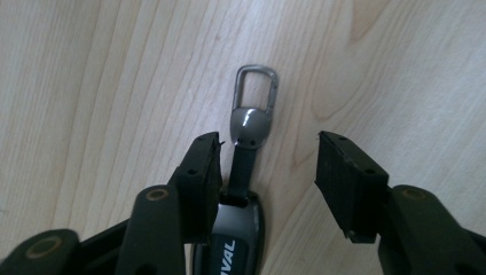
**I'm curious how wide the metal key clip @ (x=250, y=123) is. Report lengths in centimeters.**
2.1

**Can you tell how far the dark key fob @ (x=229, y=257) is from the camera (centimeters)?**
14.3

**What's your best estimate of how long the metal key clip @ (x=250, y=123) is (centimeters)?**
4.3

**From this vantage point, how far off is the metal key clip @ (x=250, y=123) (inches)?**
5.1

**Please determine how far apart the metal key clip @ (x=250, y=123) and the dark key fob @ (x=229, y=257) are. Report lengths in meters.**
0.079

